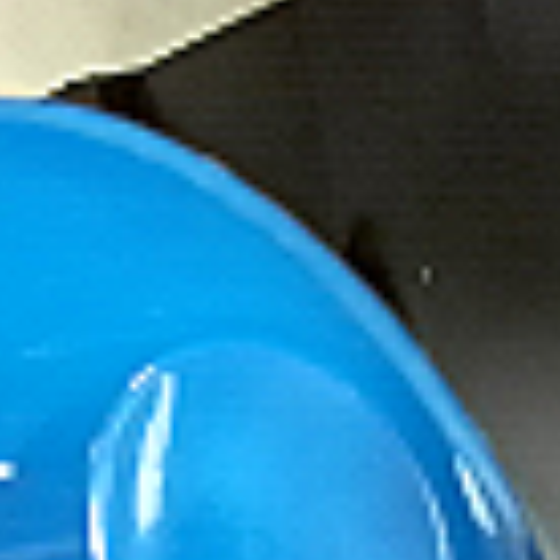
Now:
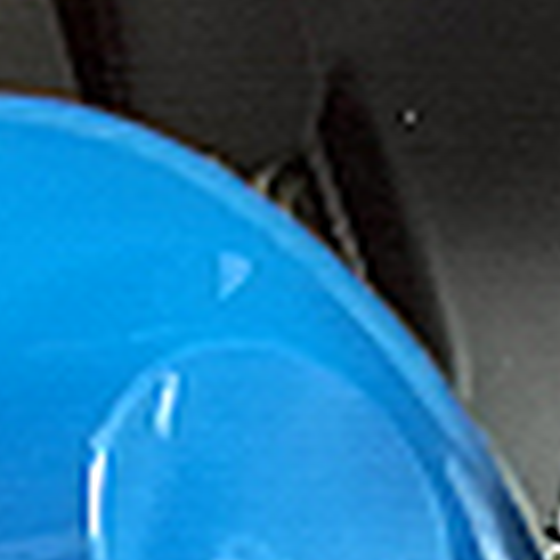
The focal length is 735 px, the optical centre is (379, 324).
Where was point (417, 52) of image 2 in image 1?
[436, 216]
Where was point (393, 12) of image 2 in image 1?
[417, 178]
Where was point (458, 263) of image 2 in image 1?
hidden
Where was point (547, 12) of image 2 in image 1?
[558, 194]
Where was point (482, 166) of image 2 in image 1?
[489, 325]
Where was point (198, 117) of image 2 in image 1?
hidden
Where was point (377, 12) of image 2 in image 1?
[402, 176]
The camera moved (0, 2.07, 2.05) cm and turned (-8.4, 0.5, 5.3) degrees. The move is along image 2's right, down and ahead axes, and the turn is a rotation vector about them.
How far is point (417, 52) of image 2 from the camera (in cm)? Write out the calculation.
Same point in image 1: (436, 216)
Lens distortion: small
Corrected for the turn = (436, 216) rotated by (8.4, -0.5, -5.3) degrees = (416, 98)
Disparity in y = 98 − 52 = 46 px
Pixels from centre = 98 − 324 = -226 px
Depth = (focal length × move down − pixels from centre × move ahead) ÷ disparity = (735 × 2.07 − (-226) × 2.05) ÷ 46 = (1521.45 − (-463.3)) ÷ 46 = 1984.75 ÷ 46 = 43.1 cm
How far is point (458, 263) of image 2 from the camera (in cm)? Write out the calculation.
Same point in image 1: hidden, so can't triangulate
Depth by eye ≈ 42.5 cm
